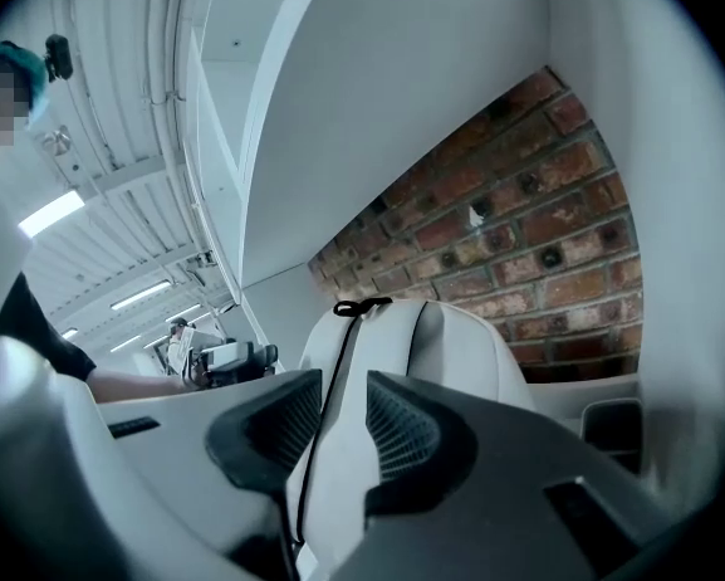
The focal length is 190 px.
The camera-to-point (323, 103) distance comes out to 0.089 metres.
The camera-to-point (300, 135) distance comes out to 0.107 metres.
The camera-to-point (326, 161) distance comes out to 0.158 metres.
